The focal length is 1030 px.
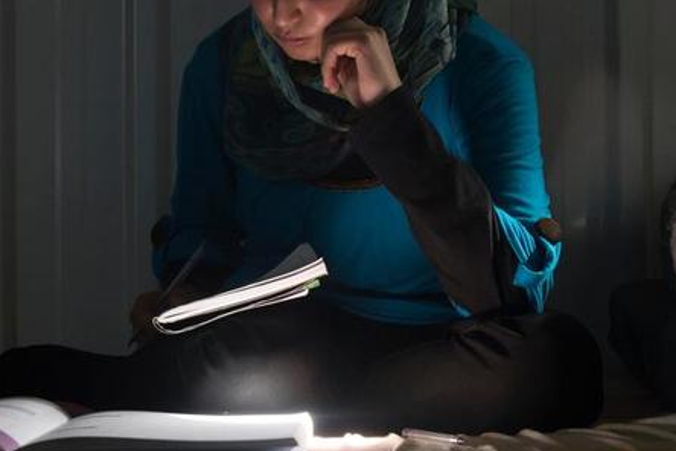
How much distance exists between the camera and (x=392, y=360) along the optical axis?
1213 millimetres

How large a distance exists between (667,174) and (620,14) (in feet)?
1.08

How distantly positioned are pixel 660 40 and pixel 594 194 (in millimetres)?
328

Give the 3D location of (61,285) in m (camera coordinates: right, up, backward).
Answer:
(-0.57, -0.12, -2.12)

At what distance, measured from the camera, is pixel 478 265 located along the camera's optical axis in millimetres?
1202

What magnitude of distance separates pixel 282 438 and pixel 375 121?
0.44 m

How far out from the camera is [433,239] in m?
1.20

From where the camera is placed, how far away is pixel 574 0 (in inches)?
80.8

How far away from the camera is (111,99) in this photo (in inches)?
82.7

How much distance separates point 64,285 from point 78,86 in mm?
409

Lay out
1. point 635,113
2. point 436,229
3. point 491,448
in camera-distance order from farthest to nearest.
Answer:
point 635,113, point 436,229, point 491,448

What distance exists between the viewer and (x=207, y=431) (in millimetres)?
883

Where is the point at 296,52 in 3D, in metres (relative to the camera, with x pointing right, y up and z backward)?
(-0.05, 0.22, -1.33)

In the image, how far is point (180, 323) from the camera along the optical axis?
3.84 ft

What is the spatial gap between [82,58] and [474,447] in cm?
143

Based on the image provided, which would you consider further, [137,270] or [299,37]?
[137,270]

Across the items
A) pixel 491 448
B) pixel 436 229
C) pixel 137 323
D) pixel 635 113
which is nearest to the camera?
pixel 491 448

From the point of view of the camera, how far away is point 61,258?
6.96 feet

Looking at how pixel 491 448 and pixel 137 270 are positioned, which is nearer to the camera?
pixel 491 448

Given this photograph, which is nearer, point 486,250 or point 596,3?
point 486,250

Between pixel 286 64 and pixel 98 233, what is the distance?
0.83 metres

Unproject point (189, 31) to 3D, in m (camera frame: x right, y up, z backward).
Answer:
(-0.30, 0.39, -2.09)

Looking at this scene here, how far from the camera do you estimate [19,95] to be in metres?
2.11
